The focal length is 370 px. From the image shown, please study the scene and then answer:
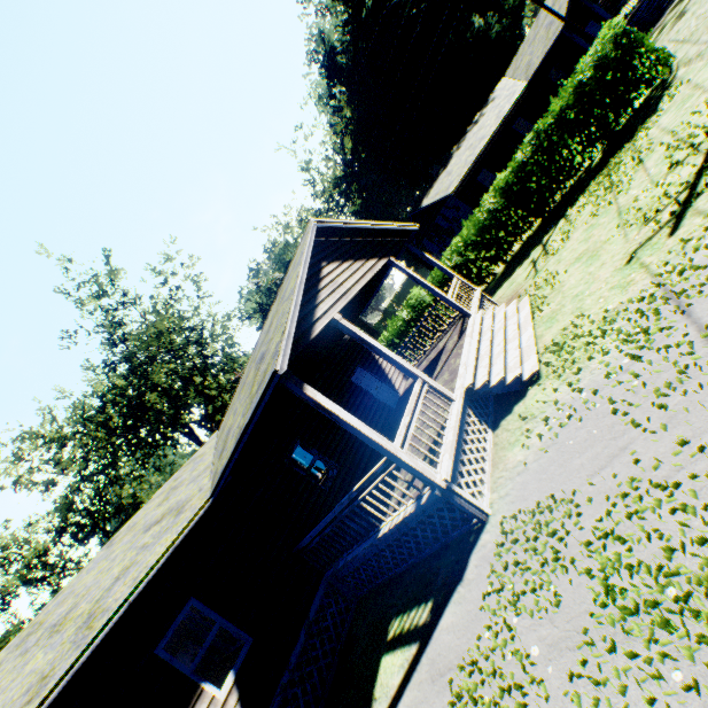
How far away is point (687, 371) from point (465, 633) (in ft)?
15.3

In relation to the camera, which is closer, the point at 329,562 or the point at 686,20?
the point at 329,562

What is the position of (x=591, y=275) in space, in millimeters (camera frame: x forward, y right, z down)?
(8693, 5650, -1861)

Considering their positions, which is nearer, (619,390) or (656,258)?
(619,390)

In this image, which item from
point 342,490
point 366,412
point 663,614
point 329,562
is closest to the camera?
point 663,614

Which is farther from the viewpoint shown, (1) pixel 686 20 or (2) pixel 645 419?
(1) pixel 686 20

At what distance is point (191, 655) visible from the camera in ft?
48.3

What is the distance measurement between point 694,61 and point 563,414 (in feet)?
43.1

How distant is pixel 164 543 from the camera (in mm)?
7460

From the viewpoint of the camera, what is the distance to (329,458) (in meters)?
11.9

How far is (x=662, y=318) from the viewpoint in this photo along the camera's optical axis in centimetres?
560

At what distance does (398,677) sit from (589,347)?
6.61 m

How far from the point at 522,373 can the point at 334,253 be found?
6.11 meters

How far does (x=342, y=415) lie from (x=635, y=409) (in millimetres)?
4315

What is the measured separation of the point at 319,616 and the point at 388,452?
5.25 meters

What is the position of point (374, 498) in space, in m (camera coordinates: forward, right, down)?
(9.84, 0.55, 3.86)

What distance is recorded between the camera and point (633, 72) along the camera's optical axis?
42.0ft

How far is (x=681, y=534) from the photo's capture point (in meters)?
3.50

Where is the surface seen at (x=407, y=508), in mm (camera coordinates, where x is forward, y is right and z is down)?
(7075, 1036, 2972)

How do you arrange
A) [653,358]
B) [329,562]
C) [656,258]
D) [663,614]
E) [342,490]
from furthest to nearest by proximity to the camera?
[342,490]
[329,562]
[656,258]
[653,358]
[663,614]

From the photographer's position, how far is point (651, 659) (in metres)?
3.15

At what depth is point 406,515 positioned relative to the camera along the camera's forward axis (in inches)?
274

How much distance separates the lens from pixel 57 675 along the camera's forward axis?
18.2 feet
